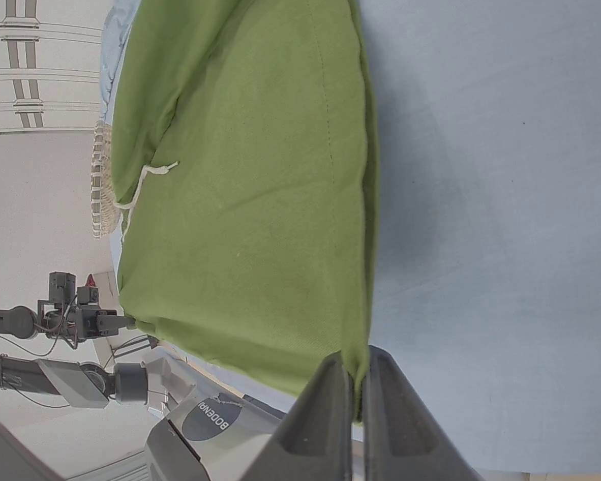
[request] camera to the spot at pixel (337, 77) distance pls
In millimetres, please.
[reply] 103
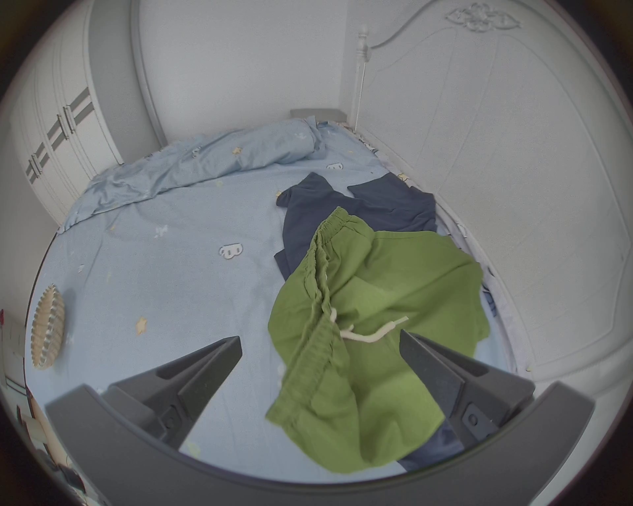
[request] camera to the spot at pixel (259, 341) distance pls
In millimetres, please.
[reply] 233
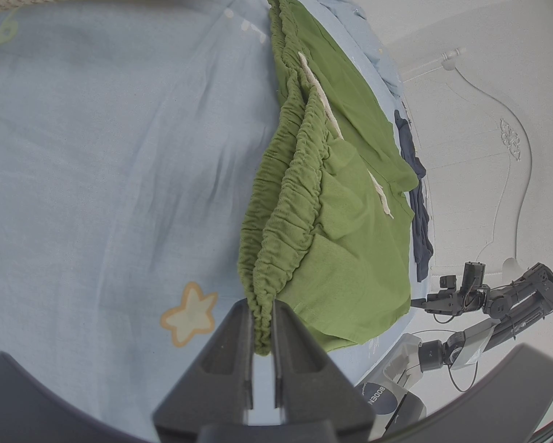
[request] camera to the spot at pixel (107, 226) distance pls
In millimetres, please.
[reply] 66
